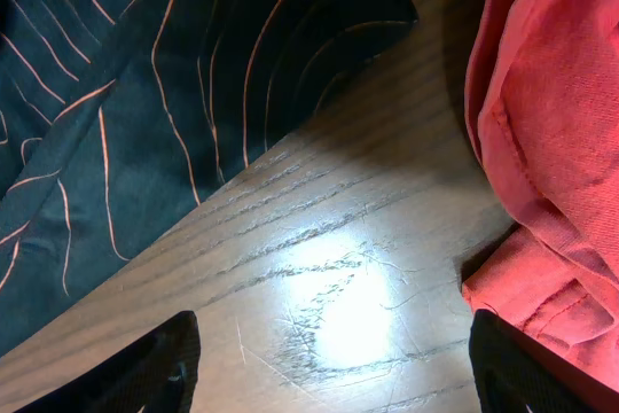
Input: Scanning this image left to right, as in English, would you reach the red garment located at <584, 80> after or before the centre?
Output: after
Input: If the photo were flipped vertically, which side would the red garment located at <584, 80> be on, left or right?
Output: right
